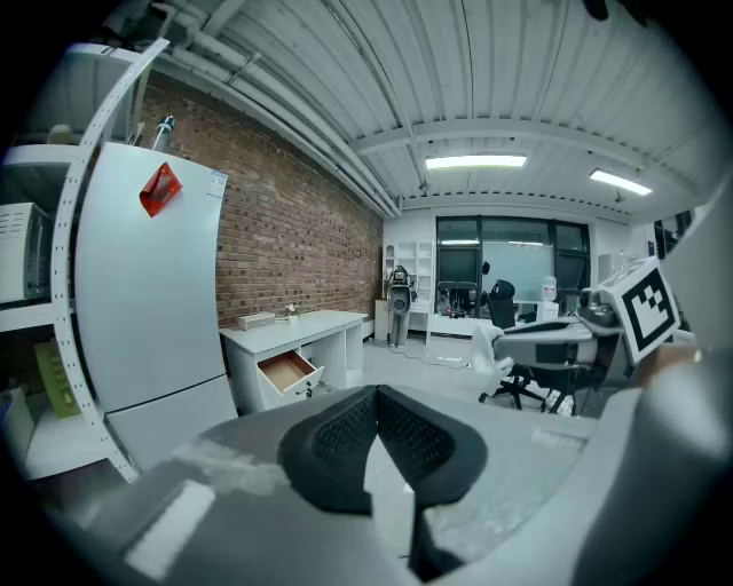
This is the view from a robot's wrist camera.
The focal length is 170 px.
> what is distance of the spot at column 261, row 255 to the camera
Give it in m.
1.269
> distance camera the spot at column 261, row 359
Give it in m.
0.787
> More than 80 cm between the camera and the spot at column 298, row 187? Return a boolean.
True
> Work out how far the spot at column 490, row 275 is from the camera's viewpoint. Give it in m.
3.050
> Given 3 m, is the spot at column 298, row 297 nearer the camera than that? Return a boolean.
True
